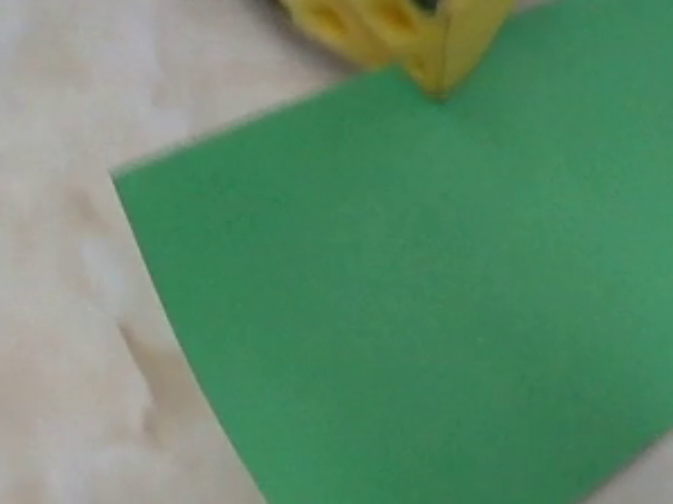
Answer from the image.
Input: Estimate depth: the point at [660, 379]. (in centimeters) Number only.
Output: 19.1
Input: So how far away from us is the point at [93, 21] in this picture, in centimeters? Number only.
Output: 22.0
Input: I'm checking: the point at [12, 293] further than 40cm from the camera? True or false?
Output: false
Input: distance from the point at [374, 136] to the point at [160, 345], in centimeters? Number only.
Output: 6.9
